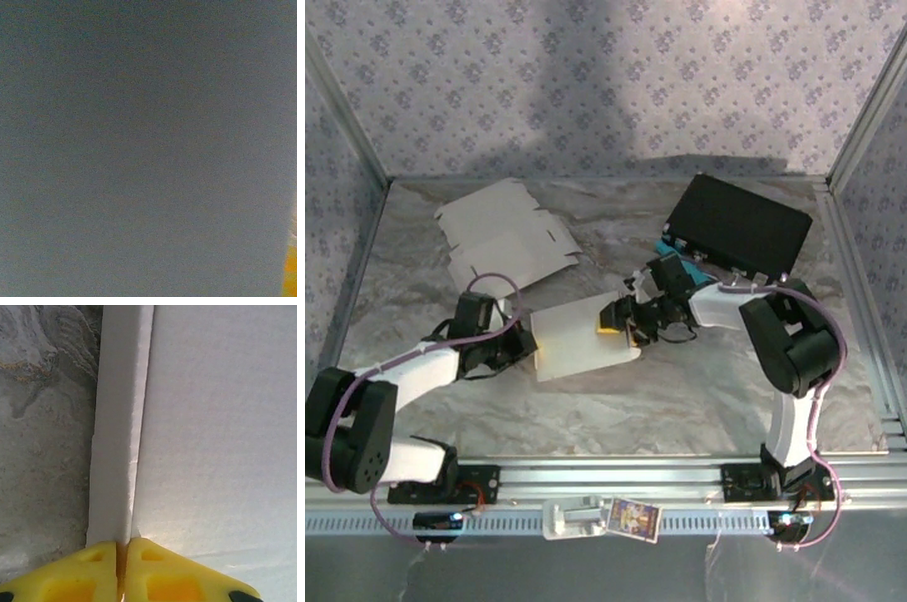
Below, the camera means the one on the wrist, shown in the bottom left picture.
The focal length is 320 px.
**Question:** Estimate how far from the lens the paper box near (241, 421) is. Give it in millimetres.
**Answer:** About 111 mm.

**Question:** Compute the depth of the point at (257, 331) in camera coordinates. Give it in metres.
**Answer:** Approximately 0.106 m.

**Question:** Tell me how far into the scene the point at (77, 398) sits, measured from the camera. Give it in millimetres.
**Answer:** Estimated at 101 mm.

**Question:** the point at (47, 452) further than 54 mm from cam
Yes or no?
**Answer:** yes

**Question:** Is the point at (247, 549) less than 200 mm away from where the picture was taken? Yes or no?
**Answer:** yes

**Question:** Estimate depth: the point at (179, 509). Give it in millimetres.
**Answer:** Maybe 102 mm.

